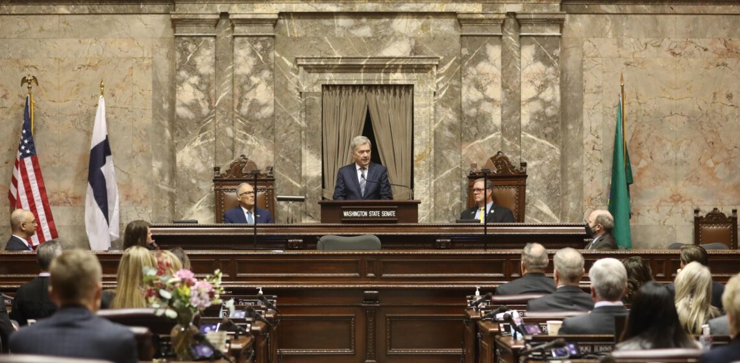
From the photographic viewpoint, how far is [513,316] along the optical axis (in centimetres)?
1186

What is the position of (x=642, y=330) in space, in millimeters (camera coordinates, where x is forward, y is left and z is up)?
(8562, -1256, -690)

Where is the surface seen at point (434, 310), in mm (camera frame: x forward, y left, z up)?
(15844, -551, -1100)

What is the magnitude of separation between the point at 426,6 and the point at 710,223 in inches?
189

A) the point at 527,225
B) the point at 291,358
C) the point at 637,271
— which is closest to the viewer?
the point at 637,271

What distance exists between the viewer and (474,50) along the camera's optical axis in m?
25.1

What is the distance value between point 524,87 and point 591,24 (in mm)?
1348

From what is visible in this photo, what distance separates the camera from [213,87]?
82.4 ft

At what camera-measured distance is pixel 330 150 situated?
1000 inches

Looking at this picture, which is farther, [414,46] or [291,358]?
[414,46]

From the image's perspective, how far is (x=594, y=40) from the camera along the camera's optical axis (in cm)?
2555

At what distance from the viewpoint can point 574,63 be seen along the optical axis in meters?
25.6

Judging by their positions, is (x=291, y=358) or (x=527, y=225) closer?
(x=291, y=358)

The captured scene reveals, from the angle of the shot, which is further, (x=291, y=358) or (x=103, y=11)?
(x=103, y=11)

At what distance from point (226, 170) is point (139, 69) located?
193 centimetres

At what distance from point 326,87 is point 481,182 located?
4.66 metres

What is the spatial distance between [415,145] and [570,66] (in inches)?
95.6

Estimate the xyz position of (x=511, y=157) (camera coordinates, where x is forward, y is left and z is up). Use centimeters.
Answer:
(2512, -191, 33)

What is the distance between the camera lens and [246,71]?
987 inches

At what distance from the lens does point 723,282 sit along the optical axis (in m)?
16.4

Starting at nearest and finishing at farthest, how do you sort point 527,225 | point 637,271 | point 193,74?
point 637,271
point 527,225
point 193,74

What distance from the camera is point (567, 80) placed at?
25578mm

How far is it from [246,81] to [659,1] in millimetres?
5775
